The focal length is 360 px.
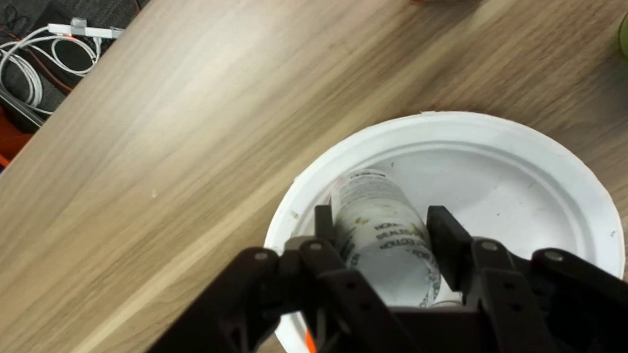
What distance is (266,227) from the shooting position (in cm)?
23.9

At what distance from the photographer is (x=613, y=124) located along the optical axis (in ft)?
0.678

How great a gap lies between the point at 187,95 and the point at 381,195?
131 millimetres

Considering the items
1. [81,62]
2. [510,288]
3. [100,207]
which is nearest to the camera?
[510,288]

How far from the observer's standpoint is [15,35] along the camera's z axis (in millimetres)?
1230

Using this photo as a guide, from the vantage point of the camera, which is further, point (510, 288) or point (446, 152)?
point (446, 152)

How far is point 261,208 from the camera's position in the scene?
23.5cm

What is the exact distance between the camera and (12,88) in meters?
1.278

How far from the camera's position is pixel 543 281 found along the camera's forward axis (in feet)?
0.375

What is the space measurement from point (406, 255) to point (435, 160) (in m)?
0.096

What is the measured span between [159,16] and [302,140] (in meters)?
0.105

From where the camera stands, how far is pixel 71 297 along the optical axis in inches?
10.47

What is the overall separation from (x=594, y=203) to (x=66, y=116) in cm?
31.3

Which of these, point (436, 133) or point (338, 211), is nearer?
point (338, 211)

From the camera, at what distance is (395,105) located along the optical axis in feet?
0.688

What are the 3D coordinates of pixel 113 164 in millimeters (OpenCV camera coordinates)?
(-129, -9, 231)

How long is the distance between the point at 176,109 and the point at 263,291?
149 millimetres

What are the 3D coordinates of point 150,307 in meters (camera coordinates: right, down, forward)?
(-0.121, 0.095, 0.265)

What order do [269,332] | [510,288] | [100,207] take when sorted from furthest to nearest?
[100,207] > [269,332] > [510,288]

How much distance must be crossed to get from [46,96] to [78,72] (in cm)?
16.2

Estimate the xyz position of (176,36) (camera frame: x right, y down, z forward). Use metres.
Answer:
(-0.078, -0.080, 0.204)

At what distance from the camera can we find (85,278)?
0.260 metres

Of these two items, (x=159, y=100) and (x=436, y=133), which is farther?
(x=159, y=100)
